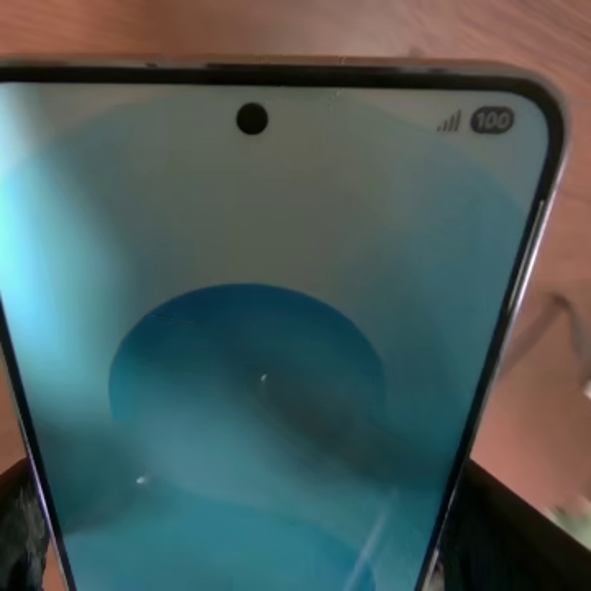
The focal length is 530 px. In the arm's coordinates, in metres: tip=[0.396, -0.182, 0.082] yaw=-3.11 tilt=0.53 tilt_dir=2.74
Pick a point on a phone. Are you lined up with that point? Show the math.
Phone: pixel (255, 227)
Spot straight below the gripper: (245, 485)
Error right in the image ≈ 0.002 m
Error up in the image ≈ 0.053 m
Image right, in the arm's axes = (cos(yaw), sin(yaw)) = (cos(-3.11), sin(-3.11)) = (-1.000, -0.032)
Image up, in the arm's axes = (-sin(yaw), cos(yaw)) = (0.032, -1.000)
Move = error right · image right + error up · image up = 0.002 · (-1.000, -0.032) + 0.053 · (0.032, -1.000) = (0.000, -0.053) m
Goal = tip + move = (0.396, -0.182) + (0.000, -0.053) = (0.396, -0.235) m
Distance to move = √(0.000² + (-0.053)²) = 0.053 m
Lined up (within 0.02 m)? 0.053 ≥ 0.02, so no
